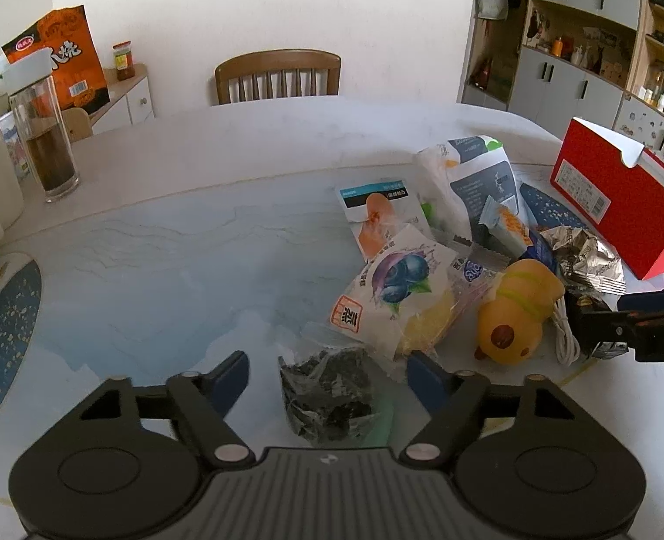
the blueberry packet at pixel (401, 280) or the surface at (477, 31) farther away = The surface at (477, 31)
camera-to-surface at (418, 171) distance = 25 centimeters
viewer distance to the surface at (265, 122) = 45 centimeters
